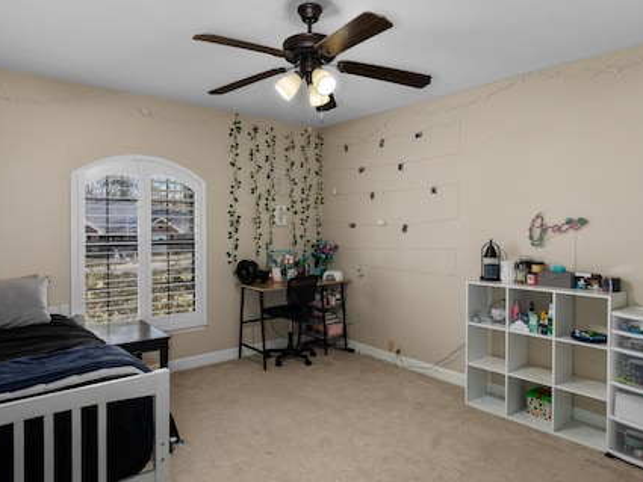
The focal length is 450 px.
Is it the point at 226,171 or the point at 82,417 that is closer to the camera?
the point at 82,417

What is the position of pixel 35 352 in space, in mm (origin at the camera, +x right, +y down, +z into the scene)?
(-1519, 594, 2296)

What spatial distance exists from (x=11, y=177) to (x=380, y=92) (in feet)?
9.90

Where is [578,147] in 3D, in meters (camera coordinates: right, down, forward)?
(1.78, -0.65, 3.18)

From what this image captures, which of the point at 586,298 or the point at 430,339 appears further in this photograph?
the point at 430,339

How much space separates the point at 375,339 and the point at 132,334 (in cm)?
238

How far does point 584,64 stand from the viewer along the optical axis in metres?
3.14

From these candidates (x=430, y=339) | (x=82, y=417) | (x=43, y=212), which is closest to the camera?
(x=82, y=417)

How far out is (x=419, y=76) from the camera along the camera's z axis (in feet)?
8.12

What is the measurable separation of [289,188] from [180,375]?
223 cm

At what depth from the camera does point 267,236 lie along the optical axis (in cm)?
473

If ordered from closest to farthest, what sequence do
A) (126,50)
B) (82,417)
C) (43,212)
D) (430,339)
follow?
(82,417) → (126,50) → (43,212) → (430,339)

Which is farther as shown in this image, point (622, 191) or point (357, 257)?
point (357, 257)

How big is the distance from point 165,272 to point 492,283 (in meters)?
2.80

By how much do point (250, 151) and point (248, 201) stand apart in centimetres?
52

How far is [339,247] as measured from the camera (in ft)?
16.6

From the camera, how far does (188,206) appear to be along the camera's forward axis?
4190mm

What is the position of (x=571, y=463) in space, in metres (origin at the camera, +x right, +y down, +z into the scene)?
(1.43, 1.28, 2.66)

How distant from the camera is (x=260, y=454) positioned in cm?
267

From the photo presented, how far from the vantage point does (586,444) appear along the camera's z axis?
113 inches

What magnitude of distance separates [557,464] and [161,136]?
3.84 meters

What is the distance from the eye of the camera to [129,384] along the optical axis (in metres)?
1.85

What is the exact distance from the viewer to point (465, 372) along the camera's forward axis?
369 cm
